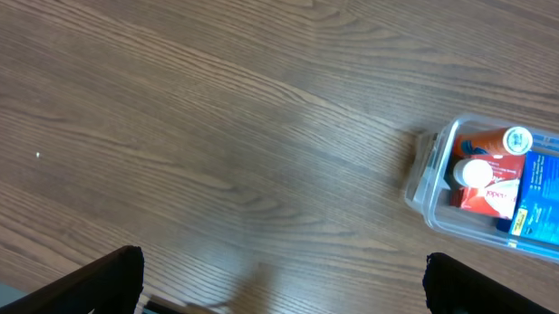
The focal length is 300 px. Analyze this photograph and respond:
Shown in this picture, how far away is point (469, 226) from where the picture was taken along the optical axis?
0.412m

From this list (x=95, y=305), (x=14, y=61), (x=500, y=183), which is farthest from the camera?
(x=14, y=61)

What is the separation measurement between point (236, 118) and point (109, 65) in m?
0.201

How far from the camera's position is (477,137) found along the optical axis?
0.311 meters

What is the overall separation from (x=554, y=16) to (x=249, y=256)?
544 millimetres

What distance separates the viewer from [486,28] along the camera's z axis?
405mm

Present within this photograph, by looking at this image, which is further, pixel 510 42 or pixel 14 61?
pixel 14 61

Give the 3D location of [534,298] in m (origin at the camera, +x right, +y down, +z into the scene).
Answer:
(0.365, 0.203, 0.411)

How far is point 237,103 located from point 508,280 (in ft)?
1.525

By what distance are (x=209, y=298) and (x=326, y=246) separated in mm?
187

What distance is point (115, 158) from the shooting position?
1.408ft

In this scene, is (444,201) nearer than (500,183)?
No

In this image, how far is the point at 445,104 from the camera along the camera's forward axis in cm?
41.0

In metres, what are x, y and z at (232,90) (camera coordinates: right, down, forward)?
(-0.067, -0.094, 0.421)

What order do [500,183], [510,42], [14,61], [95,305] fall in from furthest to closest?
[14,61] → [510,42] → [500,183] → [95,305]

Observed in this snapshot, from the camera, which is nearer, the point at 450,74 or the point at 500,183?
the point at 500,183

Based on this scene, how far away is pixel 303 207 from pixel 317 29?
0.253 metres

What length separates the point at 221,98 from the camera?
422 millimetres

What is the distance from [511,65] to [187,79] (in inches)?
18.04

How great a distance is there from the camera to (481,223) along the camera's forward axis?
410 mm

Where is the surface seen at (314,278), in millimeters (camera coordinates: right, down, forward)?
(51, 175, 422)

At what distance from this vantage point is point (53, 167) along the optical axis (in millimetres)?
433

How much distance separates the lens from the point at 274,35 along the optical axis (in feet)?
1.367
